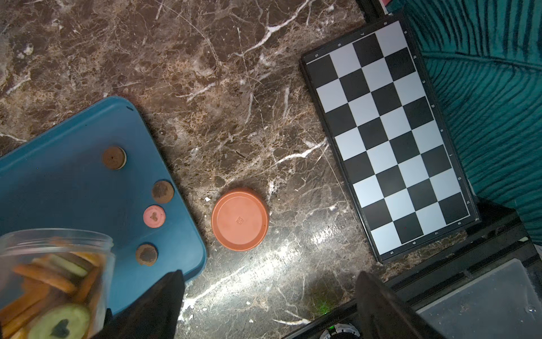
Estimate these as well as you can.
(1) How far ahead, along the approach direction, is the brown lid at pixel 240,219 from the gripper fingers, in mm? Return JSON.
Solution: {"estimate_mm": 147}
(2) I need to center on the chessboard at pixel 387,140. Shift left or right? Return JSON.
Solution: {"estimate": "right"}
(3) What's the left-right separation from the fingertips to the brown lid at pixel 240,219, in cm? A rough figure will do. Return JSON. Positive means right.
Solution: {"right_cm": -4}
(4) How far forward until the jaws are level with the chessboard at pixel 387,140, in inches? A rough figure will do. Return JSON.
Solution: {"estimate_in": 7}
